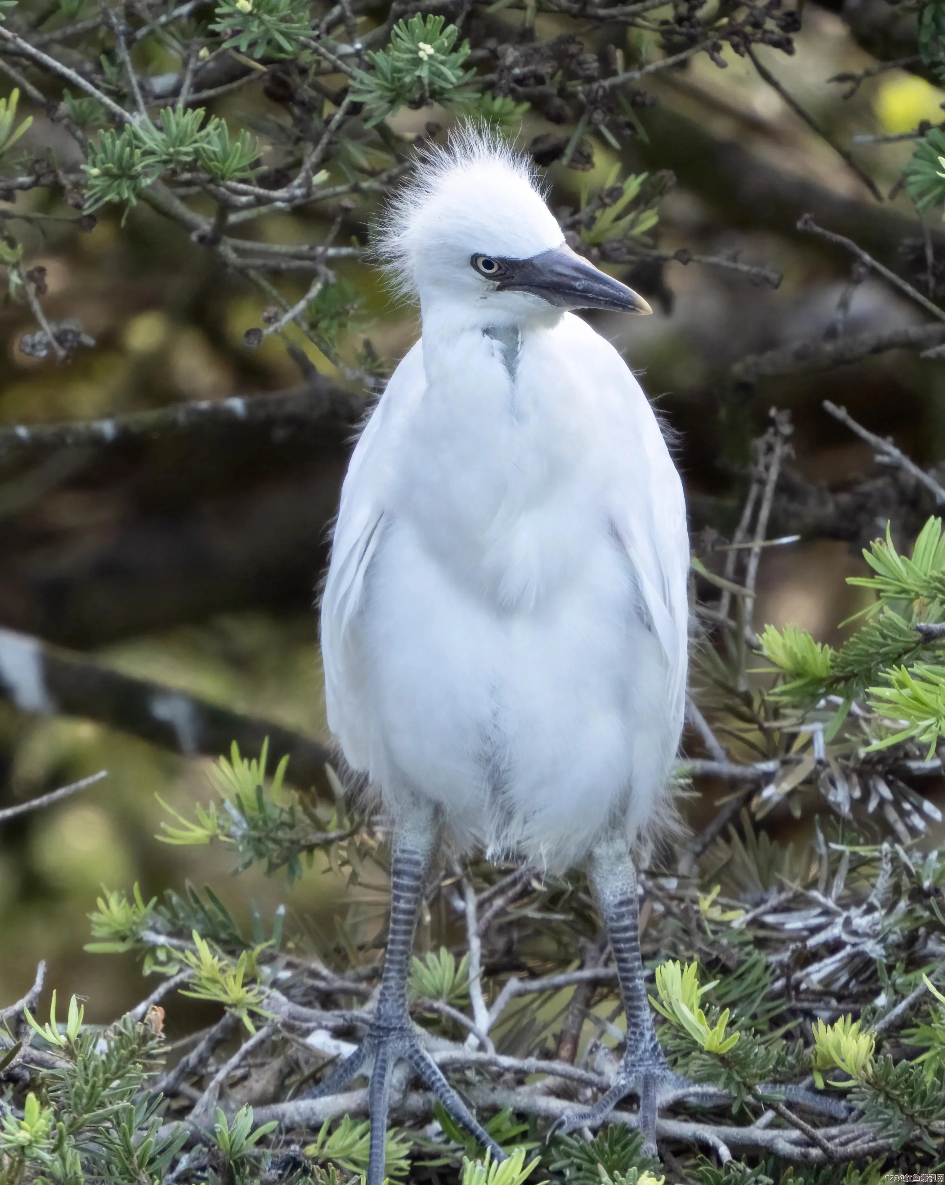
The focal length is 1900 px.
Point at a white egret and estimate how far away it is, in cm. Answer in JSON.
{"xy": [503, 587], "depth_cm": 60.9}
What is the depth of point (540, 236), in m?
0.560
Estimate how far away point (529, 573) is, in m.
0.605
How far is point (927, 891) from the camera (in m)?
0.589
